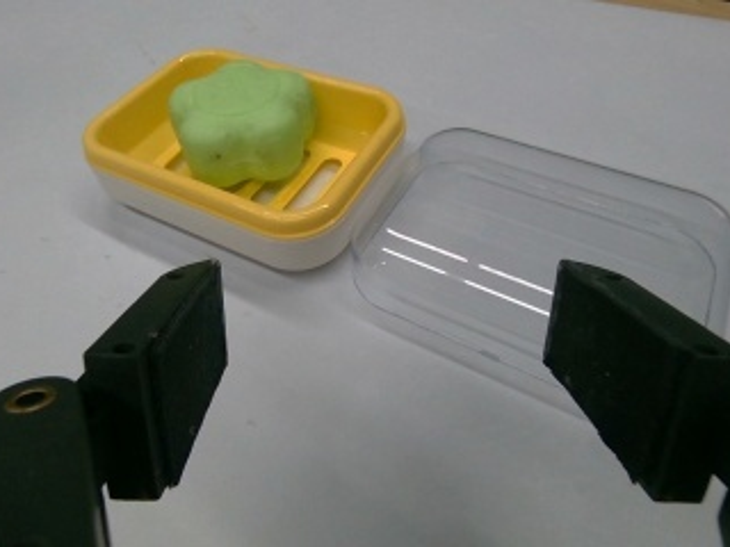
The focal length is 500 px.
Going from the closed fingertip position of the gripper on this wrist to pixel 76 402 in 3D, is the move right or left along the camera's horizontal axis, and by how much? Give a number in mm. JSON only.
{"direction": "left", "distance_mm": 41}

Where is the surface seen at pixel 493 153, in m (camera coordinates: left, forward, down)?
(-0.063, 0.247, -0.059)

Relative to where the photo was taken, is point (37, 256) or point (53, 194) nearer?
point (37, 256)

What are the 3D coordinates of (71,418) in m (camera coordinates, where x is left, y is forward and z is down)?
(0.036, 0.059, 0.018)

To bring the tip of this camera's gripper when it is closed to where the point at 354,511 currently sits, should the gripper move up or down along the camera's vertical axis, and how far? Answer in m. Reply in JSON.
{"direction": "down", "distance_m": 0.067}

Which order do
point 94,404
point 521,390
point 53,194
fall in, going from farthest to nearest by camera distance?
point 53,194
point 521,390
point 94,404

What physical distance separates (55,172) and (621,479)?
288 millimetres

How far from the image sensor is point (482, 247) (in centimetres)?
21.2

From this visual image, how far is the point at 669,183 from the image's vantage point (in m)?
0.233

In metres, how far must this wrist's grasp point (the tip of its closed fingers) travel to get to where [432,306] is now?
0.086

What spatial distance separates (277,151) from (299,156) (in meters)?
0.014

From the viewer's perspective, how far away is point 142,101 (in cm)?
23.5

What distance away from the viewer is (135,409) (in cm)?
6.5

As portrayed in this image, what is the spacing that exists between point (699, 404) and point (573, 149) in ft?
0.675

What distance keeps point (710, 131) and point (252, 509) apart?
0.899 feet

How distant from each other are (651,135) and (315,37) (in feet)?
0.691

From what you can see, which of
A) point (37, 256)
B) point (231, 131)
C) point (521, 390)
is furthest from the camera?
point (37, 256)

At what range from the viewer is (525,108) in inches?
10.71

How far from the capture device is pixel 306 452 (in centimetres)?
16.3

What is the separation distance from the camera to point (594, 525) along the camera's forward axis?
149mm

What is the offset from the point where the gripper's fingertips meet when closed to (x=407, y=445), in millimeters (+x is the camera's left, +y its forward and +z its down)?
(-10, 51, 50)

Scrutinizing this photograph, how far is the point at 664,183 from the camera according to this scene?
0.233 meters

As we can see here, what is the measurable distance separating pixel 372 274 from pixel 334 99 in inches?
3.51

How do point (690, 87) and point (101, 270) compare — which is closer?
point (101, 270)

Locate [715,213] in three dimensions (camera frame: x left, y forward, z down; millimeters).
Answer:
(-149, 217, -26)

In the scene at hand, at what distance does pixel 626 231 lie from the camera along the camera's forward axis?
21.5 centimetres
